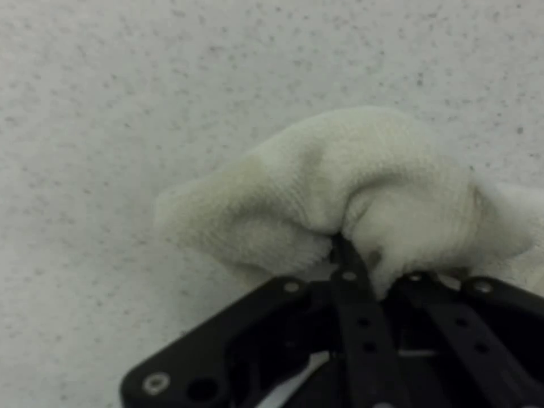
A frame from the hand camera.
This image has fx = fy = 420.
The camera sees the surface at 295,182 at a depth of 14.6 cm.
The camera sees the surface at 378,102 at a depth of 15.5 cm.
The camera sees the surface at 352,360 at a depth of 8.4 cm.
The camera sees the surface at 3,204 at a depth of 15.6 cm.
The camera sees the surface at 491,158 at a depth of 16.9 cm.
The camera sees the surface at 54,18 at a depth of 13.4 cm.
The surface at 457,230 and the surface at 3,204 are 16.4 cm apart.
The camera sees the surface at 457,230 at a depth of 13.9 cm.
